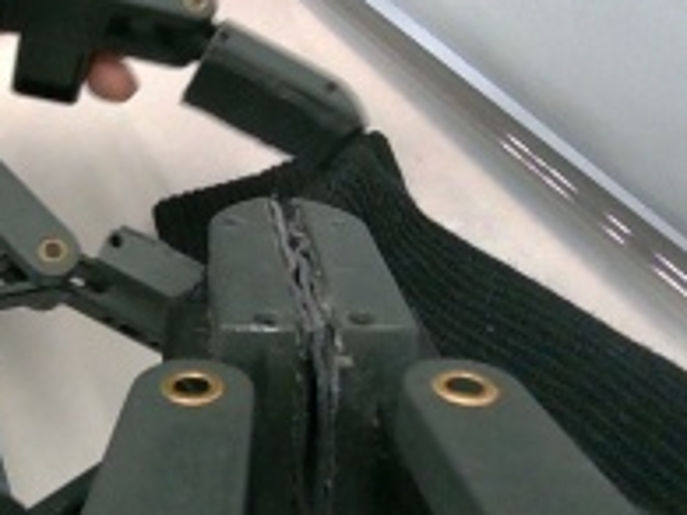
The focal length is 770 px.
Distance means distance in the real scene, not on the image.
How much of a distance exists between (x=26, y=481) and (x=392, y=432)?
0.489 feet

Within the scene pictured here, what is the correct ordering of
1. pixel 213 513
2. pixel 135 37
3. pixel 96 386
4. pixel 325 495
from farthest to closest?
pixel 96 386, pixel 135 37, pixel 325 495, pixel 213 513

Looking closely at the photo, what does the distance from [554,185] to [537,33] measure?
1.71 inches

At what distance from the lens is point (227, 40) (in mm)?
170

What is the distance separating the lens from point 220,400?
69 millimetres

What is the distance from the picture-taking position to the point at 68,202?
0.248 m

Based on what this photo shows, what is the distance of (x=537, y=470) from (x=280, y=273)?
36mm

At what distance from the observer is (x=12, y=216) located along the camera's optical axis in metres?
0.129

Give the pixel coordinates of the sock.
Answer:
(526, 322)

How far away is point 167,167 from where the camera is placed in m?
0.254

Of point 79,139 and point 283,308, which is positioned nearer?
point 283,308

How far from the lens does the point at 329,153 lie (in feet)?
0.614

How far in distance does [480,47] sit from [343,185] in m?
0.071

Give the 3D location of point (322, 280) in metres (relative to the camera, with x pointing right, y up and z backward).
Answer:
(-0.003, -0.003, -0.088)

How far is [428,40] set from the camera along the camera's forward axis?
0.895 ft

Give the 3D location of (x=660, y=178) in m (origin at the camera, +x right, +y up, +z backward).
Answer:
(0.078, 0.020, -0.208)

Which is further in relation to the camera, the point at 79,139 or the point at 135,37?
the point at 79,139

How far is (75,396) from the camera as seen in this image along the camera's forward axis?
0.205 meters
